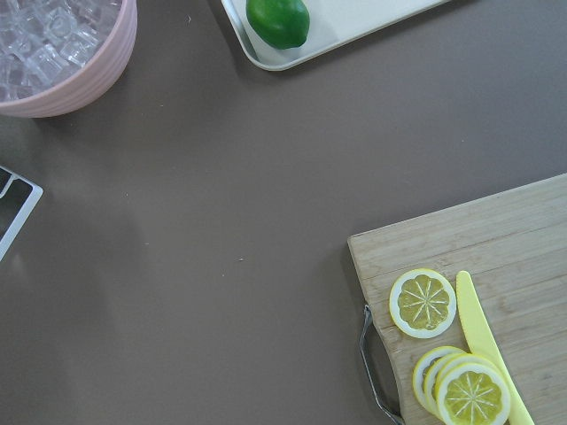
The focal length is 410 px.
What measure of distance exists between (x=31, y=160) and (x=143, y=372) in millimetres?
235

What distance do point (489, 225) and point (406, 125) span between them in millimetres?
122

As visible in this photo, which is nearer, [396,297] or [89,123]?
[396,297]

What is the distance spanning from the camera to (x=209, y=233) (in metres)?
0.390

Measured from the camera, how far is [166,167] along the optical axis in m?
0.402

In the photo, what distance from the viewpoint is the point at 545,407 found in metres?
0.340

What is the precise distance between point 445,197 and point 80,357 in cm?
36.9

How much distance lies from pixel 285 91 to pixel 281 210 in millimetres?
121

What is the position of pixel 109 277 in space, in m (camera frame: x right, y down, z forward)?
(-0.163, 0.059, 0.385)

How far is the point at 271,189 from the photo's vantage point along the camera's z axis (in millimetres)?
396

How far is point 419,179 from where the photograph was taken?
394mm

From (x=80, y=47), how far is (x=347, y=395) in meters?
0.382

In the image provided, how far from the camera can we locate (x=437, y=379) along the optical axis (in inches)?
13.27

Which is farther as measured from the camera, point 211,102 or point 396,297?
point 211,102

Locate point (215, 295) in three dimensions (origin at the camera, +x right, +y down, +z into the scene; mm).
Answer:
(-63, 75, 380)

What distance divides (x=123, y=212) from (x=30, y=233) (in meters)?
0.091

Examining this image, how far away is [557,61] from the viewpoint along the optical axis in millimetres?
410

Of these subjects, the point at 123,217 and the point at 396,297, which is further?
the point at 123,217

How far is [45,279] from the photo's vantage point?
15.22 inches

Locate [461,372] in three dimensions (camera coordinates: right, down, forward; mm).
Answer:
(144, 128, 332)

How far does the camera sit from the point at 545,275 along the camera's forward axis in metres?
0.360
